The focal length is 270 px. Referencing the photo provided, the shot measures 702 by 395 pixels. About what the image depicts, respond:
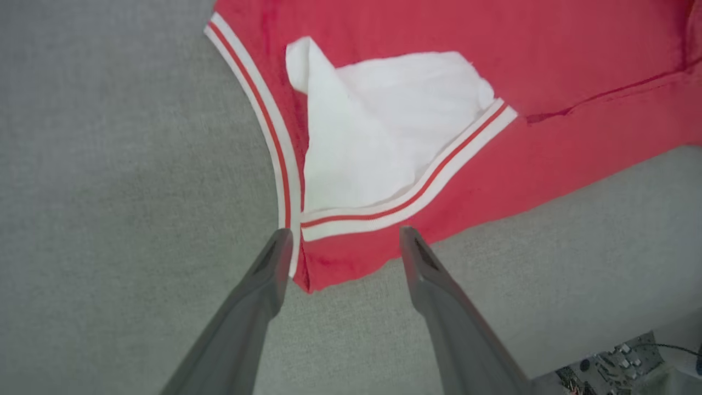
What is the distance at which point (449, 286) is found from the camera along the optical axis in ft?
0.25

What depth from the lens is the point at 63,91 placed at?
0.542 ft

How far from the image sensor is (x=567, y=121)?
20.8 centimetres

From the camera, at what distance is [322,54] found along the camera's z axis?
0.17 m

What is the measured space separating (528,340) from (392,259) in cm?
14.8

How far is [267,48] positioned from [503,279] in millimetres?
246

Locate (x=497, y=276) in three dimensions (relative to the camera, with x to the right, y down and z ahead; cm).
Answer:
(11.8, 6.9, 21.2)

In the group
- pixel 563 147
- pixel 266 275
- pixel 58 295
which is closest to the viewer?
pixel 266 275

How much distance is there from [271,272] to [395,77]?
0.16 m

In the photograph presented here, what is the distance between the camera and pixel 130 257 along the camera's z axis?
0.17 metres

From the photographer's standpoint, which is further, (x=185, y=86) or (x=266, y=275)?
(x=185, y=86)

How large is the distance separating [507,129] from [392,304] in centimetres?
15.4

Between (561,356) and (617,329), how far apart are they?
0.07 meters

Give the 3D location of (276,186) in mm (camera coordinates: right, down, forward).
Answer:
(-49, -2, 179)

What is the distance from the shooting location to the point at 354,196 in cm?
18.2

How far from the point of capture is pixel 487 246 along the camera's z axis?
0.683 ft

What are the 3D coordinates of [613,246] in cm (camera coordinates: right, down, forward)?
(23.8, 5.1, 23.1)

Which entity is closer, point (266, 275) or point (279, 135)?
point (266, 275)

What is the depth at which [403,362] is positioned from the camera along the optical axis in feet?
0.68

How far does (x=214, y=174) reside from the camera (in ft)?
0.57

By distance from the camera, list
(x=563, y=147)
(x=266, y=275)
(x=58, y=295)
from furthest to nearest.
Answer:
(x=563, y=147)
(x=58, y=295)
(x=266, y=275)

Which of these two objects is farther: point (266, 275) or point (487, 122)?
point (487, 122)

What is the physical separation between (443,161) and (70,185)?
248mm
